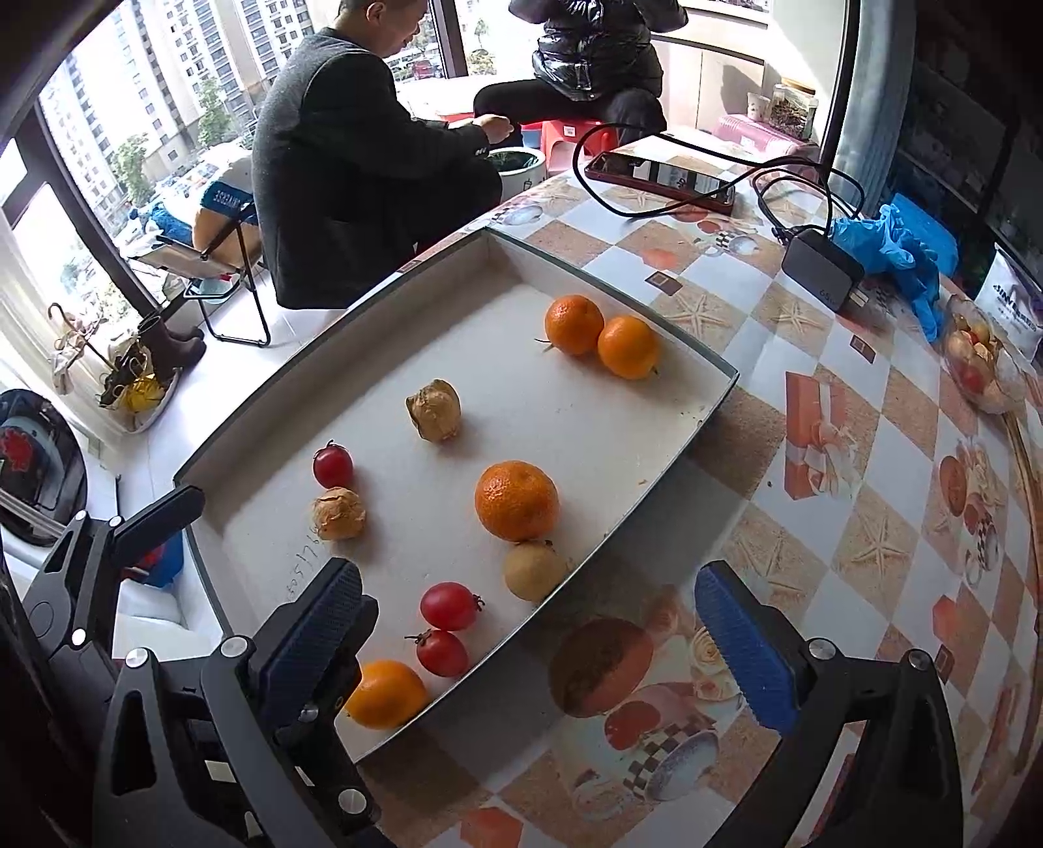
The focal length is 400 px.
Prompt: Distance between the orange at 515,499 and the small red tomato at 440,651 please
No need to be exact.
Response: 0.07 m.

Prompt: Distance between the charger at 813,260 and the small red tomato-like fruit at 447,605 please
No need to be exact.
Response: 0.35 m.

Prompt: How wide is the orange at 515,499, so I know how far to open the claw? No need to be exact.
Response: 0.04 m.

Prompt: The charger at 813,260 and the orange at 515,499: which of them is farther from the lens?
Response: The charger.

